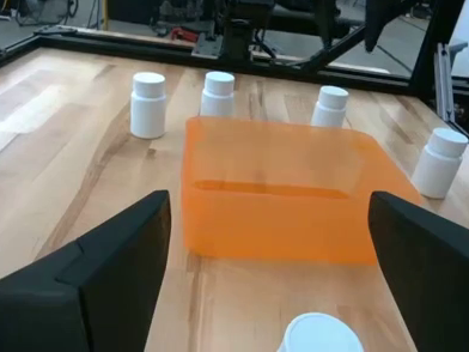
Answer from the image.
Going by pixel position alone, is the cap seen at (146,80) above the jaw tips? Yes.
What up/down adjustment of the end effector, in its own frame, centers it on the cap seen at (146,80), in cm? Shift 2.9cm down.
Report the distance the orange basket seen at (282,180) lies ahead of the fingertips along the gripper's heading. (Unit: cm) 26.9cm from the fingertips.
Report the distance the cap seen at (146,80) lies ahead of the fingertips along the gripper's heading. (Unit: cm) 32.5cm from the fingertips.
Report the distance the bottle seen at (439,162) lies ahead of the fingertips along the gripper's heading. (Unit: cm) 28.2cm from the fingertips.
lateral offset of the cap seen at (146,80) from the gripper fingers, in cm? Maybe 11.0cm to the left.
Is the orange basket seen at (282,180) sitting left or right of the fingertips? Pretty sure it's right.
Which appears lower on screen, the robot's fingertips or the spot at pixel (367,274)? The spot at pixel (367,274) is lower in the image.
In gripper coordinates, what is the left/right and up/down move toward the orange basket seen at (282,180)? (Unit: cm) Move 3.7cm to the right and 12.2cm down.
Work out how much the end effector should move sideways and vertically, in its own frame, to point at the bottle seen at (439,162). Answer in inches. Move 8.1in to the right and 4.2in down.
